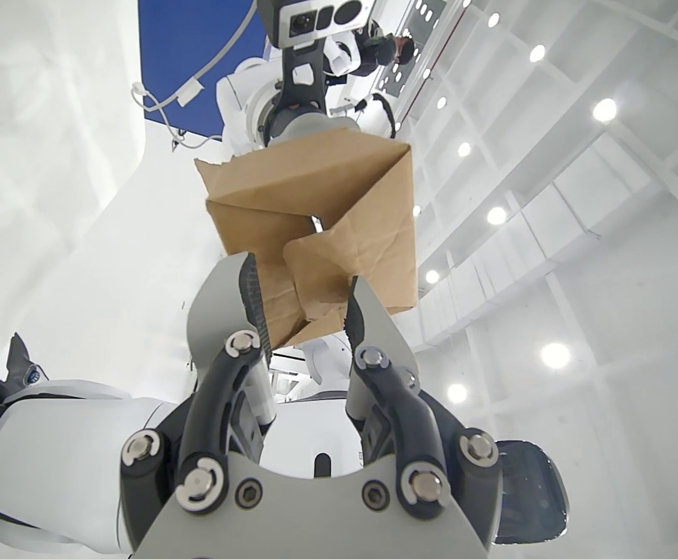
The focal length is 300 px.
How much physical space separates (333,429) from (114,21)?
635 millimetres

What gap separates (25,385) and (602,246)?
593.8 cm

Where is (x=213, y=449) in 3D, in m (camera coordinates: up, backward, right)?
(-0.037, -0.062, -0.028)

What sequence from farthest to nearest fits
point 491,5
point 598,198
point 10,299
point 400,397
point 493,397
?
1. point 491,5
2. point 493,397
3. point 598,198
4. point 10,299
5. point 400,397

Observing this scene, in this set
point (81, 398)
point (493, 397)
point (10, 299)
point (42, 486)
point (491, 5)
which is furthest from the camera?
point (491, 5)

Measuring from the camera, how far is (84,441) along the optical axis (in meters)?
0.362

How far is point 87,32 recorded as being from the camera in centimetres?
29.7

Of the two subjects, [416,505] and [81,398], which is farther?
[81,398]

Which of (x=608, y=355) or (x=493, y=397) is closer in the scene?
(x=608, y=355)

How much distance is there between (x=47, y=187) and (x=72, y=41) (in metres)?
0.162

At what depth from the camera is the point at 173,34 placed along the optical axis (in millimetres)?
813

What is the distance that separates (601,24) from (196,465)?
22.115ft

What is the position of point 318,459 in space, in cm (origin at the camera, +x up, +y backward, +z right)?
(-25.8, -41.9, -2.9)

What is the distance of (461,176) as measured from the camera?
6.205m

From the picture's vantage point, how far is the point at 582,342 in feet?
14.079

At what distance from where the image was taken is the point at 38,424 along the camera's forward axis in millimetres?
355

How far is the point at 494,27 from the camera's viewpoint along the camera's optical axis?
586.2cm

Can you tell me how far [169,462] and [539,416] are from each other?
582.2 cm

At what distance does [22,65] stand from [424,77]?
8827 millimetres

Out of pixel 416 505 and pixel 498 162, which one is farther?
pixel 498 162

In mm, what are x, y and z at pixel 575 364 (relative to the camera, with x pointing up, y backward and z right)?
(-1197, -4321, 3325)

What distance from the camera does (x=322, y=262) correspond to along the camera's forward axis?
141mm

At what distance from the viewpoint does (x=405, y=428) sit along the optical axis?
7.1 centimetres
